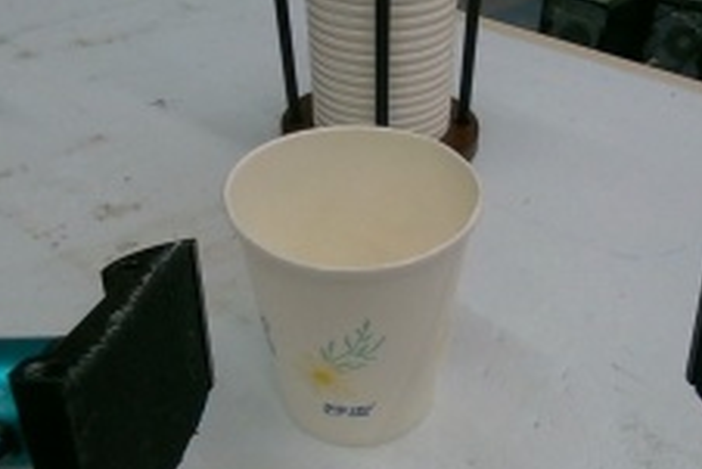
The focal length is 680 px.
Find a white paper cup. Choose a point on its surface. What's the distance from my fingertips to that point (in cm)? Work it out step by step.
Where the fingertips would meet: pixel (450, 355), depth ≈ 11.2 cm
White paper cup: pixel (349, 200), depth ≈ 21.5 cm
Forward = object depth - fingertip depth = 21.5 - 11.2 = 10.3 cm
Right of the fingertips ≈ -2.4 cm
Down from the fingertips ≈ -4.3 cm
Straight-line distance = sqrt(forward^2 + right^2 + down^2) = sqrt(10.3^2 + (-2.4)^2 + (-4.3)^2) = 11.4 cm
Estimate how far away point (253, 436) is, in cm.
21.9
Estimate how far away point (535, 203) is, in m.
0.328
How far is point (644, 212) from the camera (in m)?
0.325
